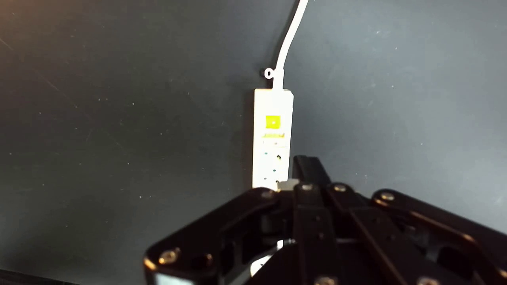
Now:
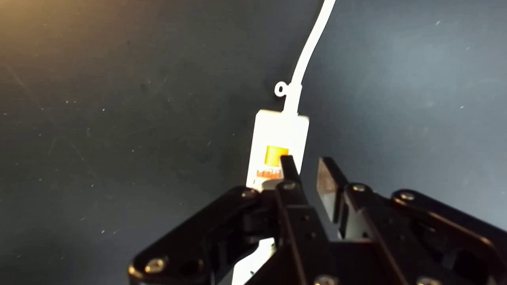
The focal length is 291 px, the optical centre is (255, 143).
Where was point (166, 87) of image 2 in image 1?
[185, 83]
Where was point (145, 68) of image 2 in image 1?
[167, 69]
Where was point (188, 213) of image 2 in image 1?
[209, 175]
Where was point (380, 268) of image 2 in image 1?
on the gripper
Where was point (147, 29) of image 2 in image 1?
[166, 38]
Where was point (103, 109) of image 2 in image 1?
[132, 103]
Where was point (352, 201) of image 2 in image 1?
on the gripper
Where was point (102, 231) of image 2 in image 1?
[140, 196]
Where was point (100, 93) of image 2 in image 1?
[129, 91]
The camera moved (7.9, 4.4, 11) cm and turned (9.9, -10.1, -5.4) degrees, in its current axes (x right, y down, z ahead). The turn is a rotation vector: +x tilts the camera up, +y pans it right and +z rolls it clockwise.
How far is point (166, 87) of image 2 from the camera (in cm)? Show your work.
In image 1: (185, 83)
Lens distortion: small
Corrected for the turn = (185, 83) rotated by (-9.9, 10.1, 5.4) degrees = (242, 131)
Parallax in x = 242 − 166 = 76 px
Pixels from centre = 242 − 255 = -13 px
Depth = (focal length × move right − pixels from centre × move ahead) / parallax = (291 × 7.9 − (-13) × 11) / 76 = (2298.9 − (-143)) / 76 = 2441.9 / 76 = 32.1 cm
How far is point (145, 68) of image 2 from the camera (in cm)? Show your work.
In image 1: (167, 69)
Lens distortion: small
Corrected for the turn = (167, 69) rotated by (-9.9, 10.1, 5.4) degrees = (227, 117)
Parallax in x = 227 − 145 = 82 px
Pixels from centre = 227 − 255 = -28 px
Depth = (focal length × move right − pixels from centre × move ahead) / parallax = (291 × 7.9 − (-28) × 11) / 82 = (2298.9 − (-308)) / 82 = 2606.9 / 82 = 31.8 cm
